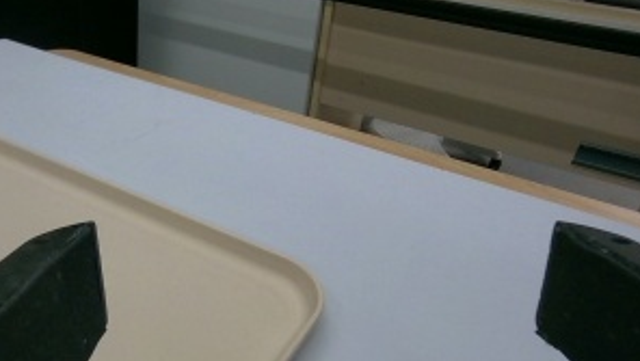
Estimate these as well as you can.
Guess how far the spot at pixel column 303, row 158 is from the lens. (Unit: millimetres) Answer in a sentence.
The spot at pixel column 303, row 158 has a depth from the camera of 405 millimetres.
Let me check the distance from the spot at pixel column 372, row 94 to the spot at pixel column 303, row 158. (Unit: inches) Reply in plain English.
Straight-line distance, the spot at pixel column 372, row 94 to the spot at pixel column 303, row 158: 41.5 inches.
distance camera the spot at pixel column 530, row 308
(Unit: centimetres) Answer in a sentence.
The estimated depth of the spot at pixel column 530, row 308 from the camera is 26.7 centimetres.
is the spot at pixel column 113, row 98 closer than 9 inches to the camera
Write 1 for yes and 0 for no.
0
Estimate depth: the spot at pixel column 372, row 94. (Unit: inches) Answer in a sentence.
The camera sees the spot at pixel column 372, row 94 at a depth of 55.9 inches.
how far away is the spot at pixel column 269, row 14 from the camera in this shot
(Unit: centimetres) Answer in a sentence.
From the lens, the spot at pixel column 269, row 14 is about 146.6 centimetres away.
